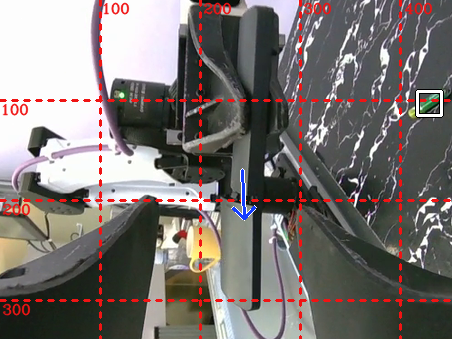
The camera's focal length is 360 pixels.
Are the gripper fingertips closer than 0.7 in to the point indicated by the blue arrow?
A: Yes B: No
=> B
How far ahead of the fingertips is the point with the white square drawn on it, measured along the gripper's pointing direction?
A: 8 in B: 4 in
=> A
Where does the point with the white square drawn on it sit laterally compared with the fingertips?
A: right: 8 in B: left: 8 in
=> A
